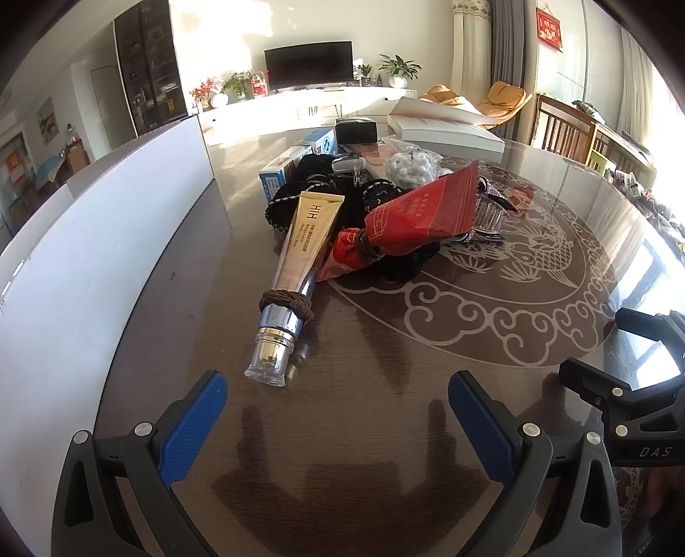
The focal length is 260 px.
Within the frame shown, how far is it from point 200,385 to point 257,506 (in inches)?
2.42

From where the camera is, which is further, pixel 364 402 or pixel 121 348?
pixel 121 348

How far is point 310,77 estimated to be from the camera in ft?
6.667

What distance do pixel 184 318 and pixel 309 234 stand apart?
10.1cm

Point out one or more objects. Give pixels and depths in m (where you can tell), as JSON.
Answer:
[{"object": "glass-topped table", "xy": [385, 343]}, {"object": "black case", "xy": [355, 131], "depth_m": 0.306}, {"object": "white panel", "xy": [107, 240]}, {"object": "brown hair tie", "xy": [286, 302]}, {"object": "red packet", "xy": [424, 214], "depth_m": 0.101}, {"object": "gold cream tube", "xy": [296, 257], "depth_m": 0.147}]

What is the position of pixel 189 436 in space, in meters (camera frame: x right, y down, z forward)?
(-0.050, 0.048, 0.071)

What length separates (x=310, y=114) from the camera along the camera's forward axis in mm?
2142

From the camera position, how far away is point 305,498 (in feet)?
0.294

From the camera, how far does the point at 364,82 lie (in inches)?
82.59

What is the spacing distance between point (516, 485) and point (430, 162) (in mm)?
196

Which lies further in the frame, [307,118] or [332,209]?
[307,118]

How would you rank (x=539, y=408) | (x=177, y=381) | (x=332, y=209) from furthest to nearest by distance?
(x=332, y=209) → (x=177, y=381) → (x=539, y=408)

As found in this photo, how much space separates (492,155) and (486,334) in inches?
15.06

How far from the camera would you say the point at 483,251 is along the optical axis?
0.599 ft

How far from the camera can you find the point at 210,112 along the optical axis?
2.104 m

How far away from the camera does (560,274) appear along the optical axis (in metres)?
0.163

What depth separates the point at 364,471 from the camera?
9.7cm

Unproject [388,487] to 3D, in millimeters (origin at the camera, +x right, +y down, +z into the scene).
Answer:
(23, 83, 91)
